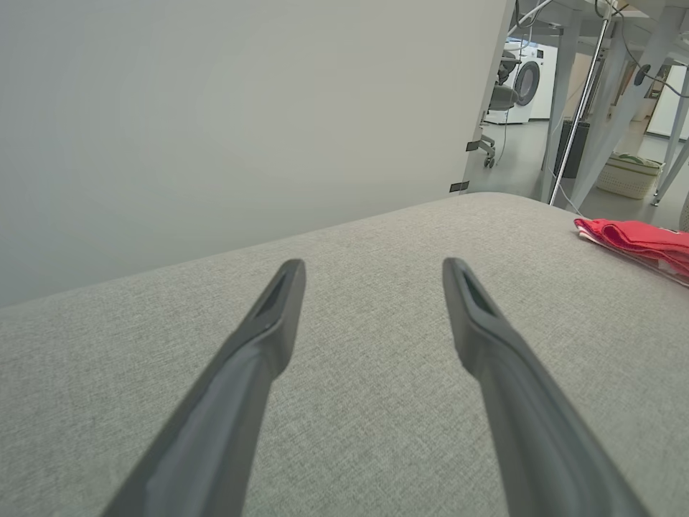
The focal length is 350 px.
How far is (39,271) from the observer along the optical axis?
1.426 ft

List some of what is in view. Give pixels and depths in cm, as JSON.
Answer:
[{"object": "pale wall", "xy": [188, 108], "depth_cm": 43.8}]

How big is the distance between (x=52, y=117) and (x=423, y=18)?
0.536 meters

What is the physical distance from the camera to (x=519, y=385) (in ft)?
0.231

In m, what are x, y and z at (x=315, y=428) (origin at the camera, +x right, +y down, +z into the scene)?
(-0.014, 0.080, 0.168)

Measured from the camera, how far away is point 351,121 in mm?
572

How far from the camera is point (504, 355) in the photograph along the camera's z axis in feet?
0.250

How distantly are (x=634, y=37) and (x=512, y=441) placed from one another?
897 millimetres

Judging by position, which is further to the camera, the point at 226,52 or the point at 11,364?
the point at 226,52

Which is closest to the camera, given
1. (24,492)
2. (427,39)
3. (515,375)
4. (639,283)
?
(515,375)

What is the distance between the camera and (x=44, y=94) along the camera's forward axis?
35.9 centimetres

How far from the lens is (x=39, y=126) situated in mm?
370

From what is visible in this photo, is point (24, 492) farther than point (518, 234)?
No

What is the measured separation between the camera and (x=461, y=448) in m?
0.164

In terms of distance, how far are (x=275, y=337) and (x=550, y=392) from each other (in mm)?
58

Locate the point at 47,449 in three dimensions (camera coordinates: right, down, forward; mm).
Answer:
(-126, 81, 150)

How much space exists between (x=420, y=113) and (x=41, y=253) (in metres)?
0.617

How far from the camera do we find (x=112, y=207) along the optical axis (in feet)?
1.462
